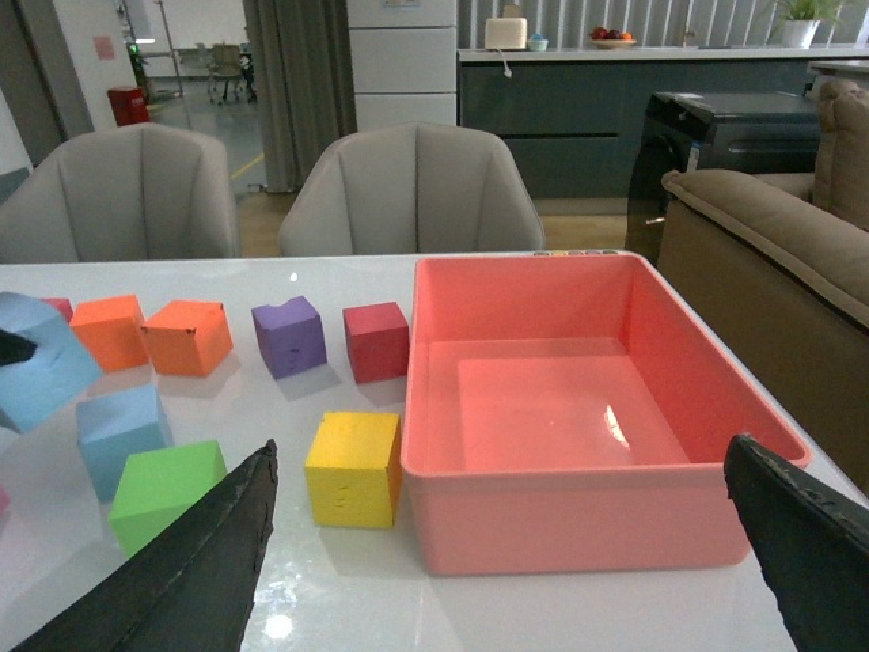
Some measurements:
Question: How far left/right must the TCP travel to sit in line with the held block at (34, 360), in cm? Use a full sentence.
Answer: The sideways correction needed to align the end effector with the held block at (34, 360) is 27.7 cm left.

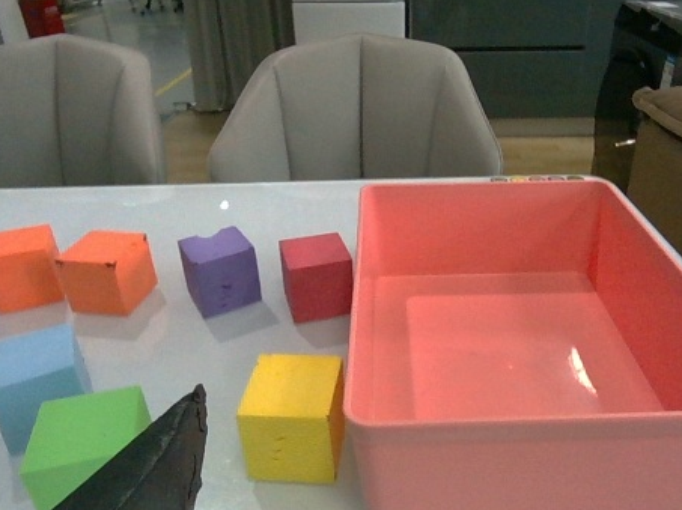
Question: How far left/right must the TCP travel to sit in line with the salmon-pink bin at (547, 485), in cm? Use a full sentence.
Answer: The sideways correction needed to align the end effector with the salmon-pink bin at (547, 485) is 8.7 cm right.

